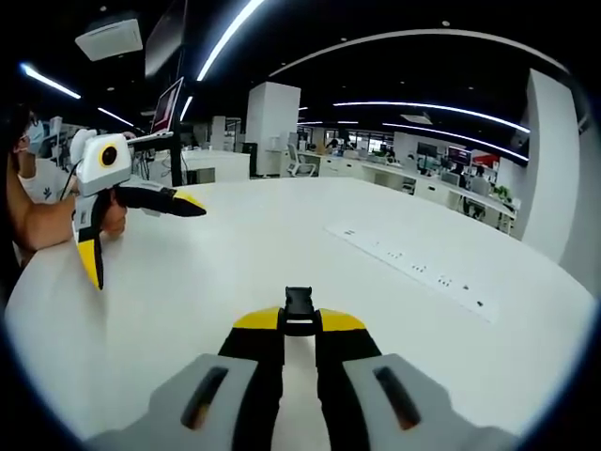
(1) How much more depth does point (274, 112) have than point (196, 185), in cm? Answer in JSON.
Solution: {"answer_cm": 372.2}
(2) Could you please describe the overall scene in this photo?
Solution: This is a wide, fisheye view of a modern open-plan office with a dark ceiling and bright strip lights. A large white table fills the foreground, where the camera's own gripper reaches in from the bottom edge and a person at the left holds another gripper. Desks, chairs and white pillars can be seen in the background.
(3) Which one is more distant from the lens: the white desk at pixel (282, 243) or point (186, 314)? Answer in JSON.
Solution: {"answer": "white desk at pixel (282, 243)"}
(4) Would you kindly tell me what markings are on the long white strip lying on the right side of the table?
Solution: It has a row of small dark marks spaced along its length.
